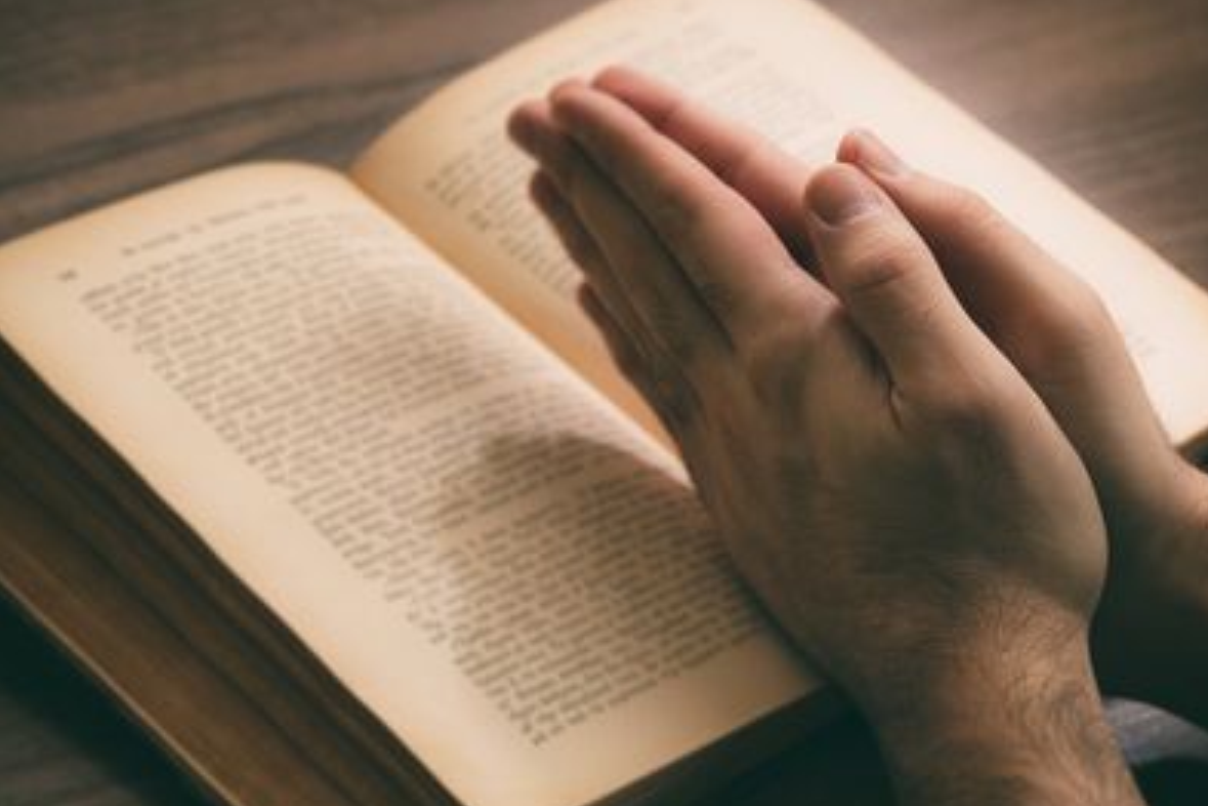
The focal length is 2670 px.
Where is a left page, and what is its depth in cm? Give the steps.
Position in the image: (401, 481)
Edge pixels: (69, 223), (714, 739)
Apparent span = √((714 − 69)² + (739 − 223)²) = 826 px
Actual span ≈ 17.0 cm
Depth = focal length × actual span ÷ apparent span = 2670 × 17.0 ÷ 826 = 55.0 cm
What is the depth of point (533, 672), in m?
0.523
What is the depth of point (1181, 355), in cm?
58.8
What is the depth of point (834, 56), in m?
0.653
